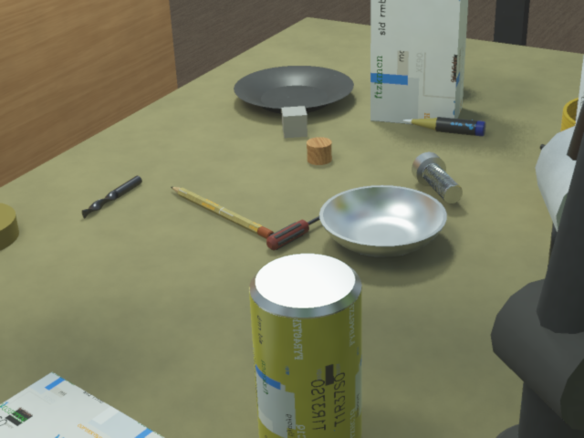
<question>Please give distance of the cube near x=294, y=121 from the can near x=307, y=348. Roughly is fine.</question>
<answer>0.52 m</answer>
<question>Give the 3D distance separating the pencil near x=224, y=213 and the bolt near x=436, y=177. Roughly is fine.</question>
<answer>0.20 m</answer>
<question>How much is the width of the cube near x=294, y=121? Roughly is fine.</question>
<answer>0.03 m</answer>
